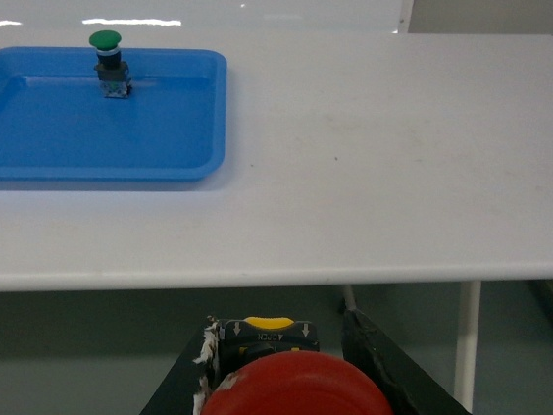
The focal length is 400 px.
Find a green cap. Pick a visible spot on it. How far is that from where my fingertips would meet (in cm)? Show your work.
Where the fingertips would meet: pixel (281, 329), depth ~ 10.0 cm
Green cap: pixel (105, 40), depth ~ 48.9 cm
Forward = object depth - fingertip depth = 48.9 - 10.0 = 38.9 cm
Right of the fingertips ~ -18.4 cm
Down from the fingertips ~ -27.0 cm
Total distance = sqrt(forward**2 + right**2 + down**2) = sqrt(38.9**2 + (-18.4)**2 + (-27.0)**2) = 50.8 cm
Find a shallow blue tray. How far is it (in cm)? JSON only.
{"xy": [30, 117], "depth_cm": 52.8}
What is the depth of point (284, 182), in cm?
46.5
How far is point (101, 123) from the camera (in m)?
0.52
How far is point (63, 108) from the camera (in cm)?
54.0
